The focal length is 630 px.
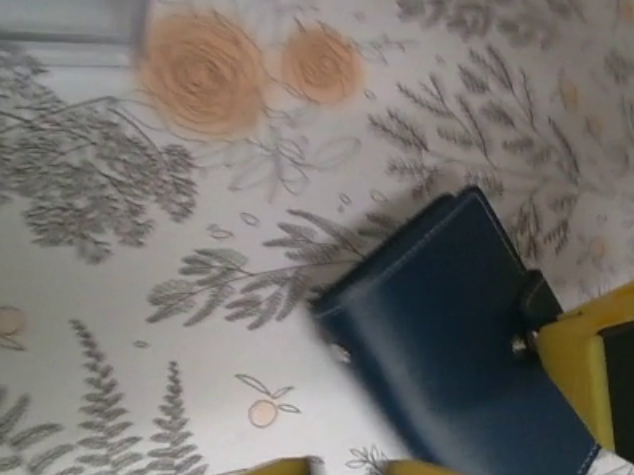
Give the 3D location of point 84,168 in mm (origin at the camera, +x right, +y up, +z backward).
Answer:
(-64, 19, -173)

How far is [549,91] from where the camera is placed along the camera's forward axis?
0.860 feet

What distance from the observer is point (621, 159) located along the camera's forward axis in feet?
0.903

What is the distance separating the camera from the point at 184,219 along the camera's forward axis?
0.183 metres

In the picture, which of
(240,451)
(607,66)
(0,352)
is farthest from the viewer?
(607,66)

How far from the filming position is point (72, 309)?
165 millimetres

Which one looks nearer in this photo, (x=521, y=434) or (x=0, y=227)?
(x=0, y=227)

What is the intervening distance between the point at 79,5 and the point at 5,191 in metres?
0.058

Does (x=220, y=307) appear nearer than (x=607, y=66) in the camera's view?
Yes

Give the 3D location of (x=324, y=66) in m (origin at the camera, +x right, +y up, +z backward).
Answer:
(0.003, 0.058, -0.215)

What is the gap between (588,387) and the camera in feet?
0.542

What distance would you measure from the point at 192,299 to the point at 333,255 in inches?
1.90

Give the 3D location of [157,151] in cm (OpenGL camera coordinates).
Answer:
(-4.6, 2.5, -18.3)

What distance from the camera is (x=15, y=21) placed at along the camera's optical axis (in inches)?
6.80

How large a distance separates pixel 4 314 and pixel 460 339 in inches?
5.12

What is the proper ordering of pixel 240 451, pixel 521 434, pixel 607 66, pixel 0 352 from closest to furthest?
pixel 0 352 → pixel 240 451 → pixel 521 434 → pixel 607 66

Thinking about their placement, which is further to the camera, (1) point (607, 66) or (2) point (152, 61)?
(1) point (607, 66)

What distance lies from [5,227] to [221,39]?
87 millimetres

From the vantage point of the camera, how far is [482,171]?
0.237 metres

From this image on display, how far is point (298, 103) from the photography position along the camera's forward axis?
20.7cm

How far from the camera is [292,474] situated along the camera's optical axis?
0.083m

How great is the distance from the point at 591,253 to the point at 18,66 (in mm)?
218
